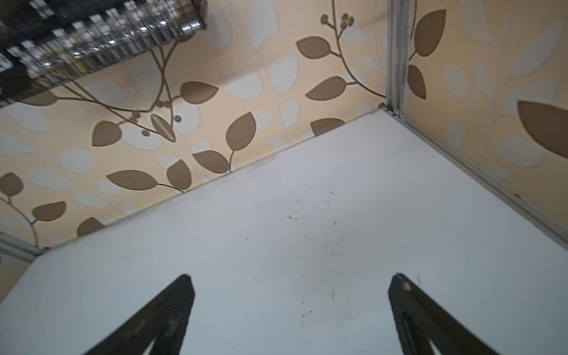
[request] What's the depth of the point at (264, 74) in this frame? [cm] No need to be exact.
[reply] The depth is 47cm.
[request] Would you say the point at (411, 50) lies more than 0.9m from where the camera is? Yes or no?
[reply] no
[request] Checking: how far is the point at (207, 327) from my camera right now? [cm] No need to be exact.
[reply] I'd say 31cm.
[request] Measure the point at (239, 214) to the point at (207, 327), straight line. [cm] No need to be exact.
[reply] Around 20cm.
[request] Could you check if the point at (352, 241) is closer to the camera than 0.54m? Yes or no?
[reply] yes
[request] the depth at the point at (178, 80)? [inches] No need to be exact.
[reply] Estimated at 17in.
